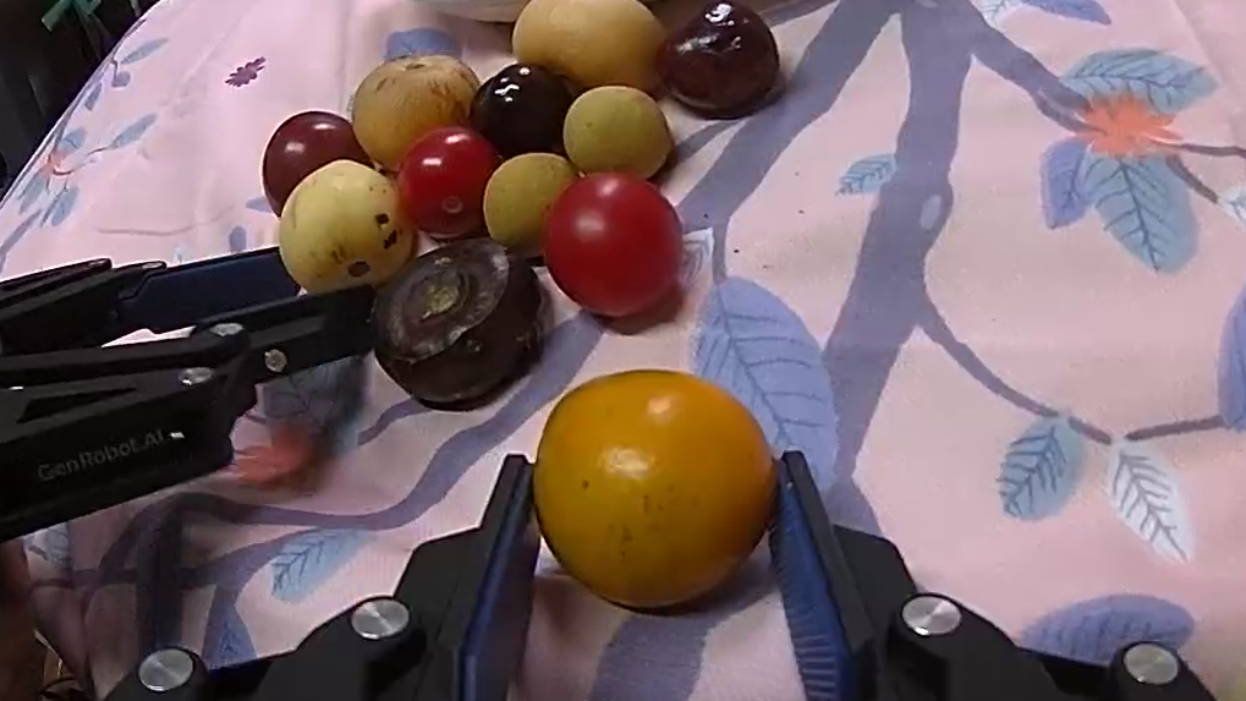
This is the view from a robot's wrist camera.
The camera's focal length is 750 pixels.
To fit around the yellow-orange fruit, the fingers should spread 4 cm.
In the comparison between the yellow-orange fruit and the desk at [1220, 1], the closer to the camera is the yellow-orange fruit.
